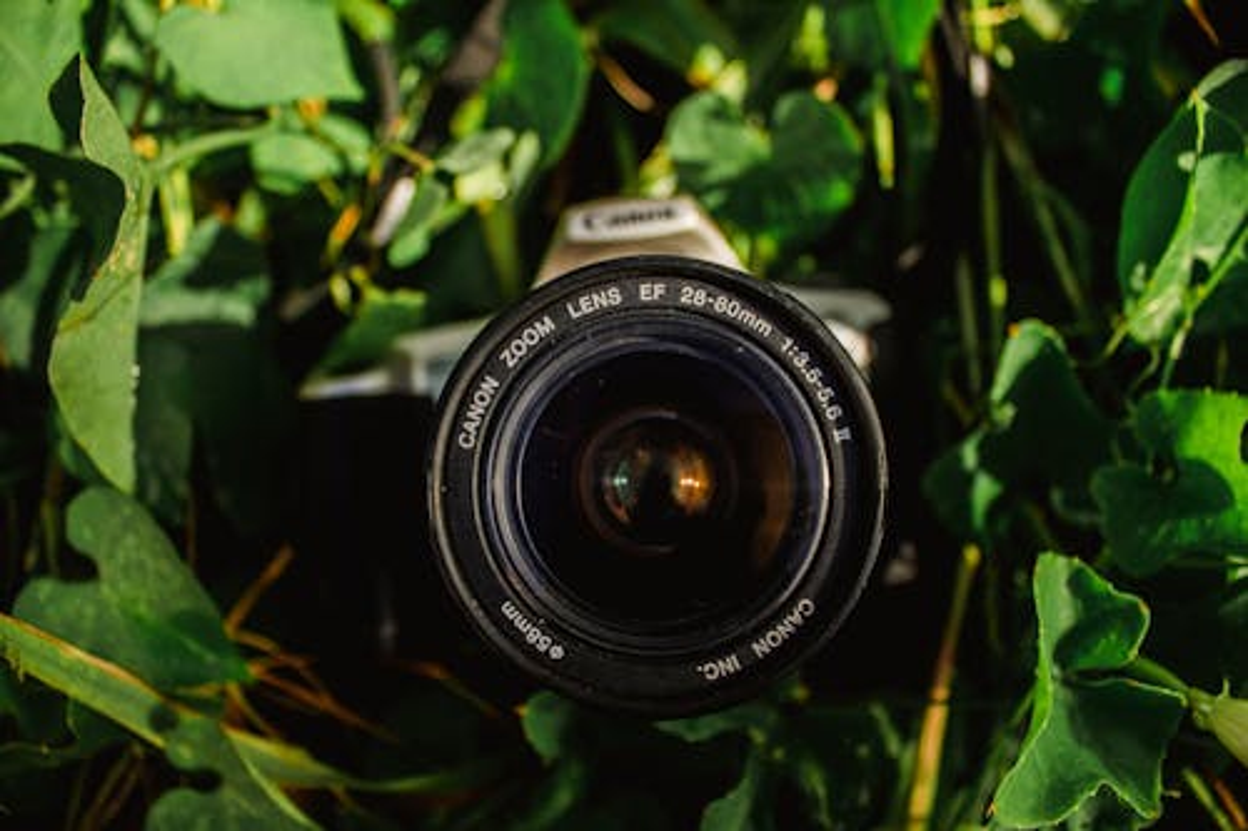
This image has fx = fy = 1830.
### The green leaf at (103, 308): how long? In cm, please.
~7.1 cm

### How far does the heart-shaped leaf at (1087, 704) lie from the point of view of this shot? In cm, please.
~31.8 cm

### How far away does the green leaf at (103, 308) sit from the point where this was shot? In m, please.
~0.320 m

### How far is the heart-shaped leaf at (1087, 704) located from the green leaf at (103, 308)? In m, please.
~0.185 m

